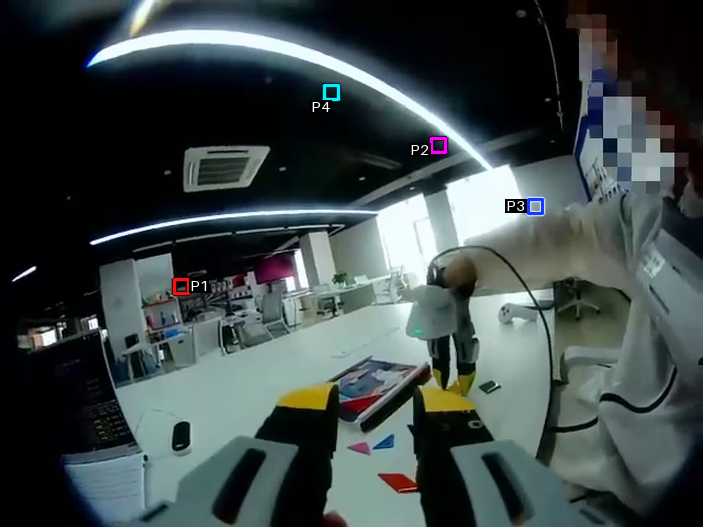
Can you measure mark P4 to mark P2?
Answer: around 2.05 meters
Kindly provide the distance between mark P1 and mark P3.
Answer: around 7.46 meters
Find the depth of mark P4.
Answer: around 1.68 meters
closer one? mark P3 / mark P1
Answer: mark P3
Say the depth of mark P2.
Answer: around 3.08 meters
